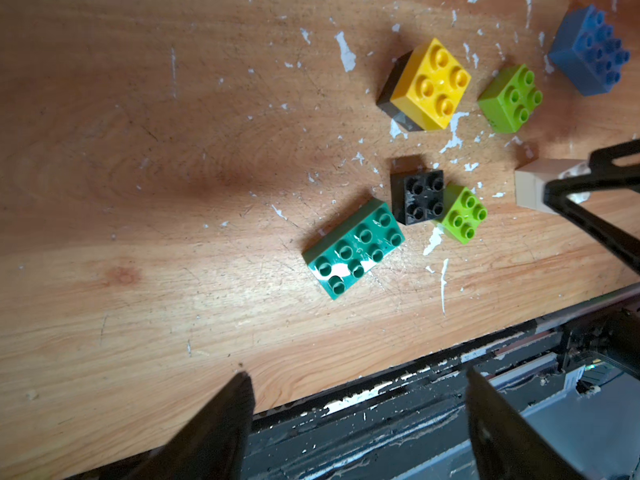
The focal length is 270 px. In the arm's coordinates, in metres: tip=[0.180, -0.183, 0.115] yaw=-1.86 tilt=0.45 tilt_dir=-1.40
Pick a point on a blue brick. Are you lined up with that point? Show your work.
Blue brick: at (586, 52)
Going straight down, the gripper lands at: (296, 271)
Gap right in the image ≈ 0.231 m
Gap up in the image ≈ 0.144 m
Image right, in the arm's axes = (cos(yaw), sin(yaw)) = (cos(-1.86), sin(-1.86)) = (-0.285, -0.958)
Image up, in the arm's axes = (-sin(yaw), cos(yaw)) = (0.958, -0.285)
Move = gap right × image right + gap up × image up = 0.231 × (-0.285, -0.958) + 0.144 × (0.958, -0.285) = (0.072, -0.262) m
Target = tip + move = (0.180, -0.183) + (0.072, -0.262) = (0.252, -0.445) m
Distance to move = √(0.072² + (-0.262)²) = 0.272 m
Lined up (within 0.02 m)? 0.272 ≥ 0.02, so no
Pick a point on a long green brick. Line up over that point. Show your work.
Long green brick: at (354, 247)
Going straight down, the gripper lands at: (296, 271)
Gap right in the image ≈ 0.035 m
Gap up in the image ≈ 0.018 m
Image right, in the arm's axes = (cos(yaw), sin(yaw)) = (cos(-1.86), sin(-1.86)) = (-0.285, -0.958)
Image up, in the arm's axes = (-sin(yaw), cos(yaw)) = (0.958, -0.285)
Move = gap right × image right + gap up × image up = 0.035 × (-0.285, -0.958) + 0.018 × (0.958, -0.285) = (0.007, -0.039) m
Target = tip + move = (0.180, -0.183) + (0.007, -0.039) = (0.187, -0.222) m
Distance to move = √(0.007² + (-0.039)²) = 0.040 m
Already lined up (within 0.02 m)? 0.040 ≥ 0.02, so no
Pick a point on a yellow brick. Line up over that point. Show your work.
Yellow brick: at (434, 81)
Going straight down, the gripper lands at: (296, 271)
Gap right in the image ≈ 0.074 m
Gap up in the image ≈ 0.109 m
Image right, in the arm's axes = (cos(yaw), sin(yaw)) = (cos(-1.86), sin(-1.86)) = (-0.285, -0.958)
Image up, in the arm's axes = (-sin(yaw), cos(yaw)) = (0.958, -0.285)
Move = gap right × image right + gap up × image up = 0.074 × (-0.285, -0.958) + 0.109 × (0.958, -0.285) = (0.083, -0.102) m
Target = tip + move = (0.180, -0.183) + (0.083, -0.102) = (0.263, -0.285) m
Distance to move = √(0.083² + (-0.102)²) = 0.132 m
Already lined up (within 0.02 m)? 0.132 ≥ 0.02, so no
